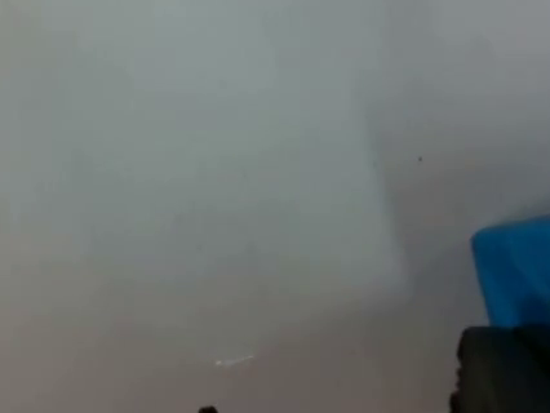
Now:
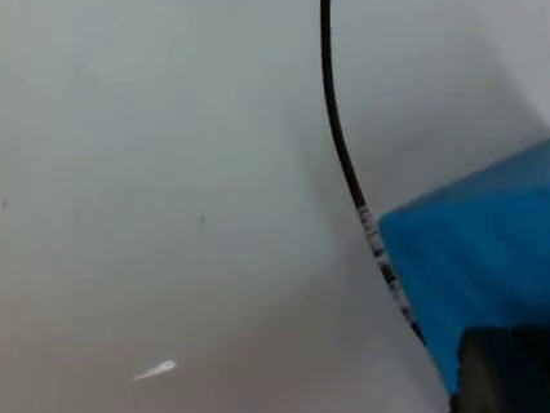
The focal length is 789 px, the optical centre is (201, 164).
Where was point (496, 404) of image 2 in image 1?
on the gripper
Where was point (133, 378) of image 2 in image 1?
hidden
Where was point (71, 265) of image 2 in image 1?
[455, 226]
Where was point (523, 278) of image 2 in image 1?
out of view
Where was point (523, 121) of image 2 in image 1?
out of view
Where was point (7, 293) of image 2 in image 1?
[403, 246]
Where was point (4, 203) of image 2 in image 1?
[400, 164]
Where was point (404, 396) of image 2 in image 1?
out of view
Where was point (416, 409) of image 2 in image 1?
out of view
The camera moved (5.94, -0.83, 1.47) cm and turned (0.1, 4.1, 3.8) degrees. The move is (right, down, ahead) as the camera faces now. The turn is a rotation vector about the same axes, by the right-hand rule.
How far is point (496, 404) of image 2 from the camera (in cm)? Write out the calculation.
In image 1: it moves with the camera, so can't triangulate
Depth by eye ≈ 9.6 cm
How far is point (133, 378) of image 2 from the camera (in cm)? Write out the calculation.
In image 1: hidden, so can't triangulate
Depth by eye ≈ 13.7 cm
